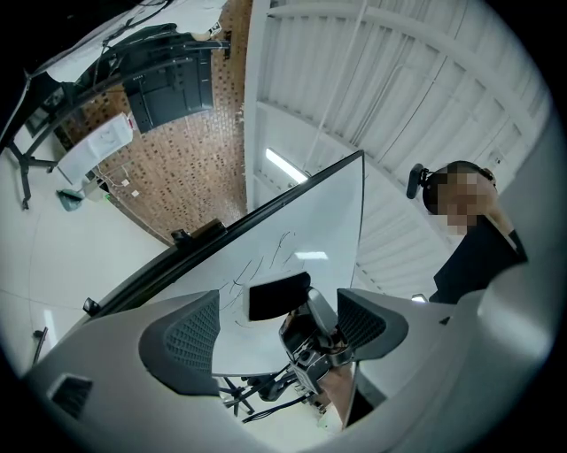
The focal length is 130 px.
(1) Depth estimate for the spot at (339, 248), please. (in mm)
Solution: It's roughly 517 mm from the lens.
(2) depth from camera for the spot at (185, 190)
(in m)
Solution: 2.103 m, roughly.
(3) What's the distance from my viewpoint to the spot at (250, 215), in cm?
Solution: The spot at (250, 215) sits about 21.4 cm away.
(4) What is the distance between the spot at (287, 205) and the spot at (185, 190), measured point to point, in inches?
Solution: Around 103.7 in.
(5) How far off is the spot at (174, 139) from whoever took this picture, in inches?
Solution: 54.0 in, roughly.
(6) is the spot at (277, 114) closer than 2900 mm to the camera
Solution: Yes.
